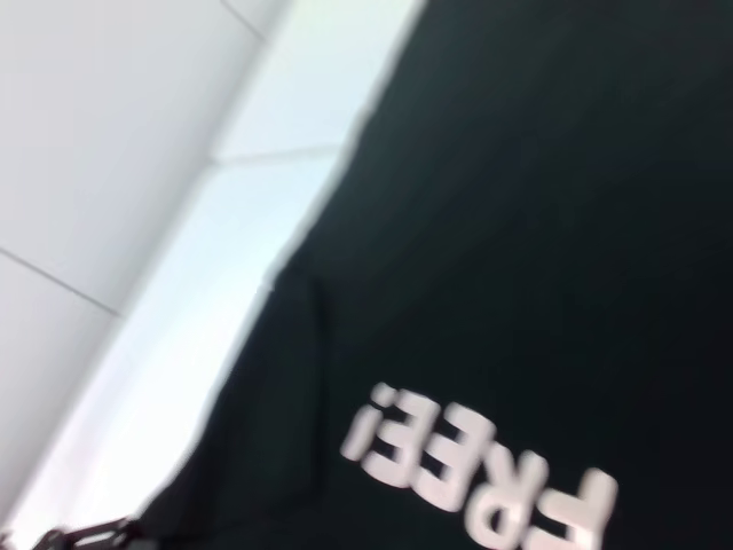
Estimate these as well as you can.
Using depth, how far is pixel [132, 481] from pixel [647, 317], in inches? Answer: 17.4 in or so.
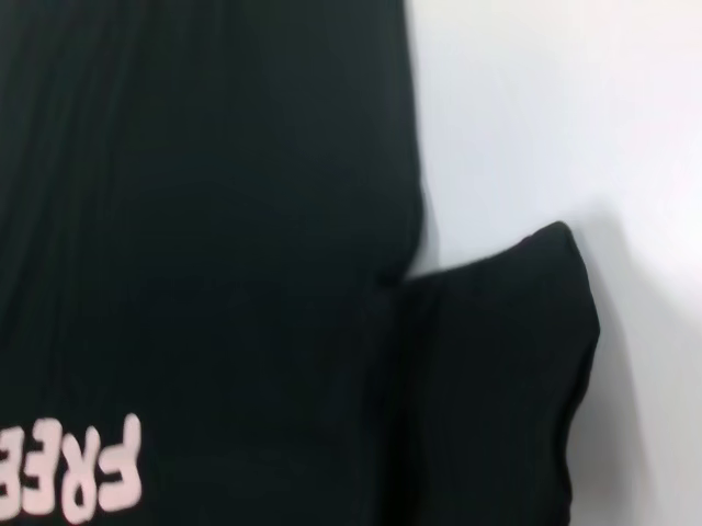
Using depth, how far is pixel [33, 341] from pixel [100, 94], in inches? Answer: 7.0 in or so.
